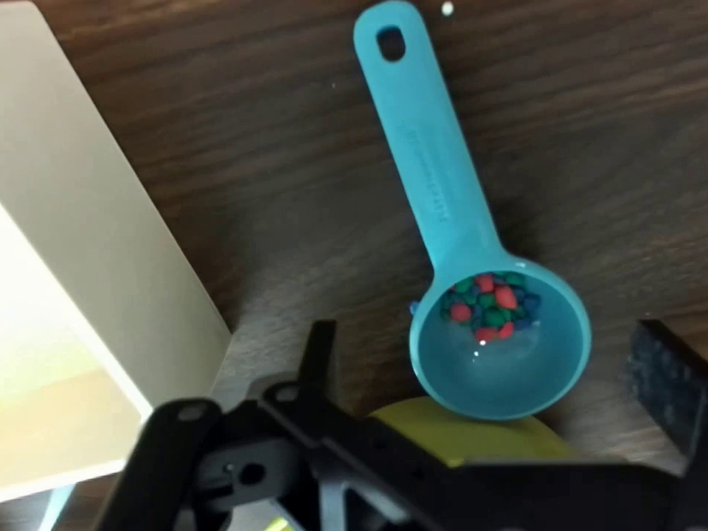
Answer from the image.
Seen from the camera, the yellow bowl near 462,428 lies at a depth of 192 mm.
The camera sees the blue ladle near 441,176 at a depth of 166 mm.
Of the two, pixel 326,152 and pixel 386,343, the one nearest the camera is pixel 326,152.
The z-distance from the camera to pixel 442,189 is 167 mm.
